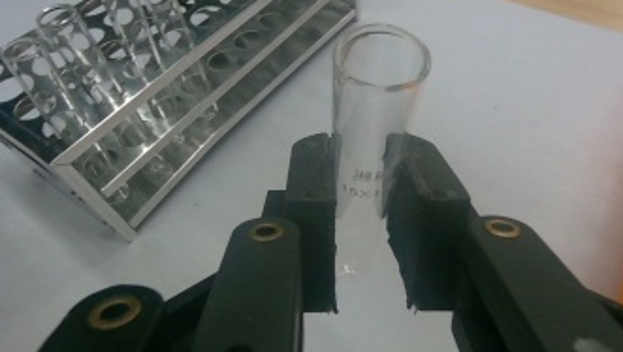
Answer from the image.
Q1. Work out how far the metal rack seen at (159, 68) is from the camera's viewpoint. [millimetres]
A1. About 205 mm.

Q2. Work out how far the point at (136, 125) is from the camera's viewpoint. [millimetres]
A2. About 212 mm.

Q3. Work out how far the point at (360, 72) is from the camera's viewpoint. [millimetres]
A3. About 79 mm.

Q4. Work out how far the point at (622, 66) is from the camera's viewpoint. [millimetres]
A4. About 271 mm.

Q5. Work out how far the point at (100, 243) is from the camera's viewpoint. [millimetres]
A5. About 235 mm.

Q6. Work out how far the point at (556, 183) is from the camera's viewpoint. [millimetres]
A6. About 223 mm.

